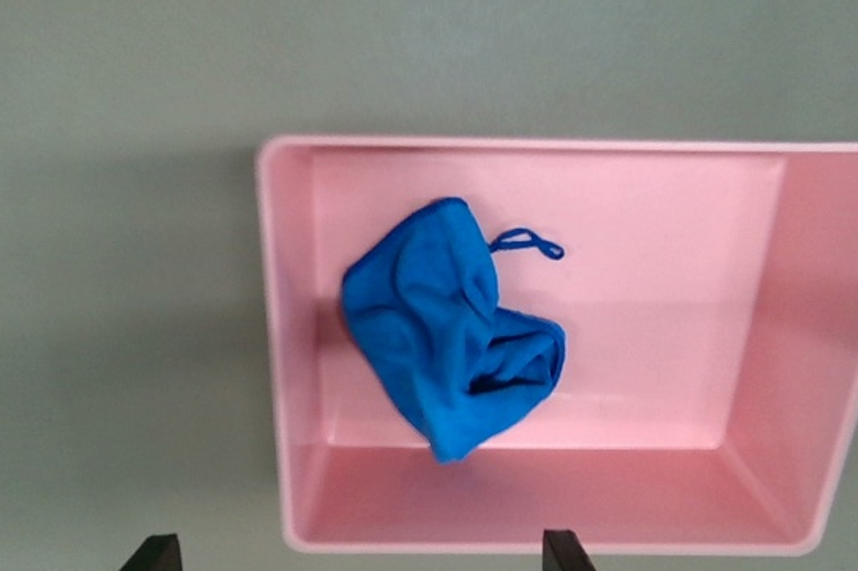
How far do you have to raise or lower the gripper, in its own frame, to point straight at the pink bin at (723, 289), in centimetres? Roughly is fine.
up 5 cm

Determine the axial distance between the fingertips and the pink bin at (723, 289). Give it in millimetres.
252 mm

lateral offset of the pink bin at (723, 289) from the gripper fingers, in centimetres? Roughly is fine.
right 23 cm

